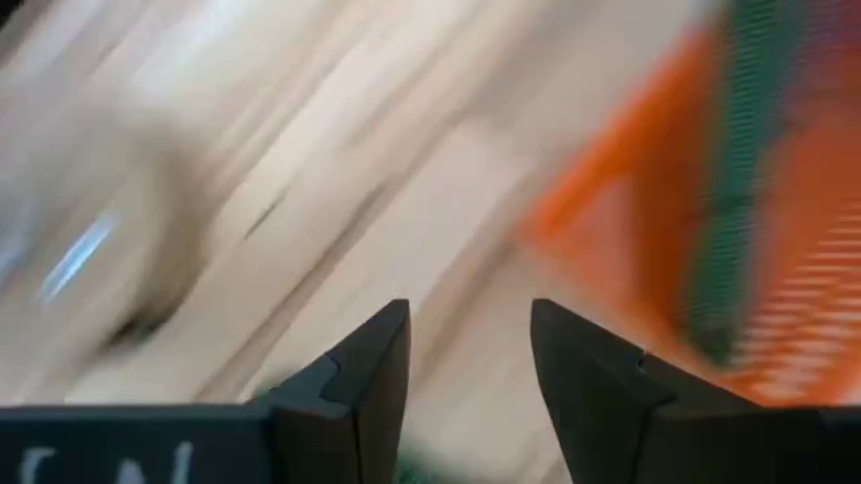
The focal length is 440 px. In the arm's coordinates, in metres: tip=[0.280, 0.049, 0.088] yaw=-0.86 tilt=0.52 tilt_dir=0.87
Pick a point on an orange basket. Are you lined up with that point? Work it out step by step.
Orange basket: pixel (614, 223)
Going straight down, the gripper lands at: (475, 321)
Error right in the image ~ 0.065 m
Error up in the image ~ 0.045 m
Image right, in the arm's axes = (cos(yaw), sin(yaw)) = (cos(-0.86), sin(-0.86)) = (0.652, -0.758)
Image up, in the arm's axes = (-sin(yaw), cos(yaw)) = (0.758, 0.652)
Move = error right * image right + error up * image up = 0.065 * (0.652, -0.758) + 0.045 * (0.758, 0.652) = (0.076, -0.020) m
New position = tip + move = (0.280, 0.049) + (0.076, -0.020) = (0.356, 0.029) m
Length of the move = sqrt(0.076**2 + (-0.020)**2) = 0.079 m
Lined up (within 0.02 m)? 0.079 >= 0.02, so no
